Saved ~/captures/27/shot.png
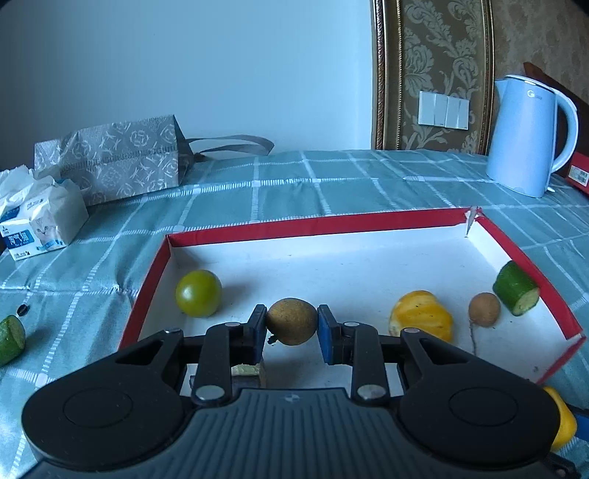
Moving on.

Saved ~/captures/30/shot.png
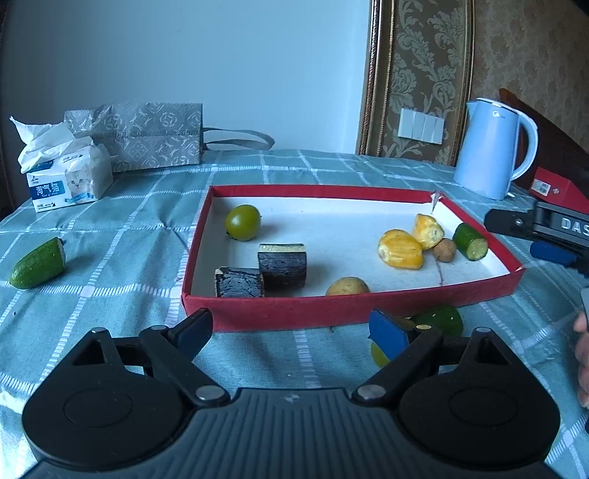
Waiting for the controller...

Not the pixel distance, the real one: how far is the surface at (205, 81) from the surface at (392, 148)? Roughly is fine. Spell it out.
fifty-eight centimetres
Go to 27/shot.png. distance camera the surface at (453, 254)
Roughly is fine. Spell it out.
twenty-four centimetres
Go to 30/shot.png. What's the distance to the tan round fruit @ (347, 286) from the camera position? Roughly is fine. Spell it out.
eighteen centimetres
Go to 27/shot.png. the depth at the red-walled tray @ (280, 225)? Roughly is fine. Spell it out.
twenty-four centimetres
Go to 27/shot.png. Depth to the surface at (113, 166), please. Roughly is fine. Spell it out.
thirty-seven centimetres
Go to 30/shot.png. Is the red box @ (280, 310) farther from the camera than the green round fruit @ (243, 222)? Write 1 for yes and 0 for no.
0
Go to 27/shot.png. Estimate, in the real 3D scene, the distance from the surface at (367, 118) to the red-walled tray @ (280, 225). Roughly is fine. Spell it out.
fifty-one centimetres
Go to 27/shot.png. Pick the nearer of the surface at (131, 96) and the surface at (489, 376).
the surface at (489, 376)
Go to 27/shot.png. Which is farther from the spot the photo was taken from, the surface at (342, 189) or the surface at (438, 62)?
the surface at (438, 62)
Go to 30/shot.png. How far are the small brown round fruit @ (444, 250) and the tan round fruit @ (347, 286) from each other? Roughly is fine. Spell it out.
fifteen centimetres
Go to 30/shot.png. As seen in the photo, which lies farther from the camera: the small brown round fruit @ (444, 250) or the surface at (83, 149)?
the surface at (83, 149)
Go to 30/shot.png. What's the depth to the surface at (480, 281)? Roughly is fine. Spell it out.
nineteen centimetres
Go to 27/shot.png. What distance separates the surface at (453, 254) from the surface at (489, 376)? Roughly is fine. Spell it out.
twenty-two centimetres
